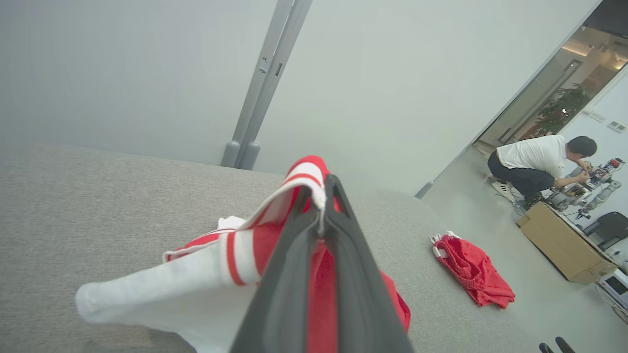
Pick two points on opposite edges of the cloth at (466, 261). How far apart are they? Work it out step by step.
True size ≈ 18.9 cm
Edges: (443, 235), (506, 307)
Apparent size = √((506 - 443)² + (307 - 235)²) = 96 px
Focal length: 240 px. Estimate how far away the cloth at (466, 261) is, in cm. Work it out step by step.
Distance from the camera = focal length × true size / apparent size = 240 × 18.9 / 96 = 47.2 cm
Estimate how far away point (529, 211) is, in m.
2.166
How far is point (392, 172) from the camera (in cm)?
108.4
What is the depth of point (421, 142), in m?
1.007
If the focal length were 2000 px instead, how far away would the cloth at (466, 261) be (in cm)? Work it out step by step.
Distance from the camera = focal length × true size / apparent size = 2000 × 18.9 / 96 = 393.8 cm
